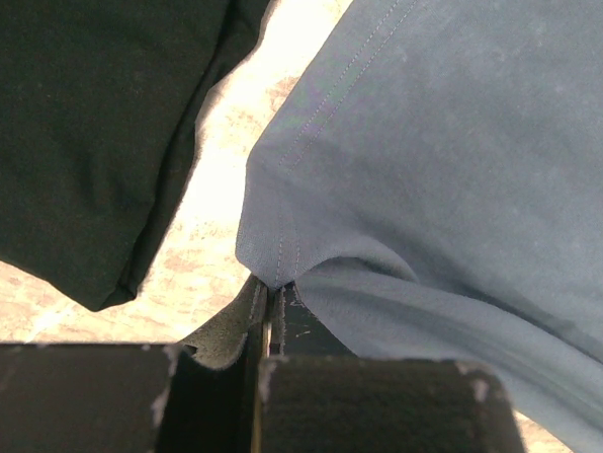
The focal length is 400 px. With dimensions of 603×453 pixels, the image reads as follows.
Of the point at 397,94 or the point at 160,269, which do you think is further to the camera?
the point at 160,269

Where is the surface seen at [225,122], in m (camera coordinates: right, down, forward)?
(-0.036, -0.049, 0.187)

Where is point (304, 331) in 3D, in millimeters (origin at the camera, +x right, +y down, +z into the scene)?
(1, 23, 87)

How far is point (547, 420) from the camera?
0.782 ft

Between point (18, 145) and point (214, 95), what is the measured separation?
0.285 feet

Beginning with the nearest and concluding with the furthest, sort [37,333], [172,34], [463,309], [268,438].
[268,438] → [172,34] → [463,309] → [37,333]

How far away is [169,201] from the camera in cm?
19.1

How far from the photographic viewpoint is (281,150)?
18.8cm

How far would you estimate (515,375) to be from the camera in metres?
0.23

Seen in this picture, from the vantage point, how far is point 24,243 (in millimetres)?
178

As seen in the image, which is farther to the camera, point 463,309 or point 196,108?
point 463,309

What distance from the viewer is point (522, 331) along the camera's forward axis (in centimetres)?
21.6

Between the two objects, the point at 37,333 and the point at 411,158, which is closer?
the point at 411,158

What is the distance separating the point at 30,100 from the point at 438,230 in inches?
7.75

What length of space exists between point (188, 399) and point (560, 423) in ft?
0.92

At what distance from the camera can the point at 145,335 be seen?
0.23 meters

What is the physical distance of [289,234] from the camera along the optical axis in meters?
0.17

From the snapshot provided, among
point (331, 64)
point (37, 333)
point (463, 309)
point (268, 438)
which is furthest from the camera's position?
point (37, 333)

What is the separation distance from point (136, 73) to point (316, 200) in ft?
0.31

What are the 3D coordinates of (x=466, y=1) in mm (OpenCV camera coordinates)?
(69, -94, 166)

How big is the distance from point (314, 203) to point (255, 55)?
7.2 centimetres

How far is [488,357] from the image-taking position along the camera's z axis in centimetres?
22.7
